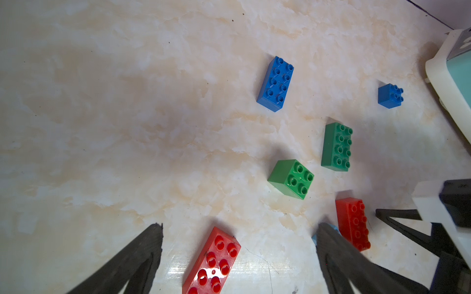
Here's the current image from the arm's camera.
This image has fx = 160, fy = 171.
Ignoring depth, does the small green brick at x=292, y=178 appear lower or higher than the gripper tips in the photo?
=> higher
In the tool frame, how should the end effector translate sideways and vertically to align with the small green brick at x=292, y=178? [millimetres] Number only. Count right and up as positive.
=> 61, -27
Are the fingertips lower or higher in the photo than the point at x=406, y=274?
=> higher
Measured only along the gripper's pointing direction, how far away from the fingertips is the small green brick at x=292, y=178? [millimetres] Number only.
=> 83
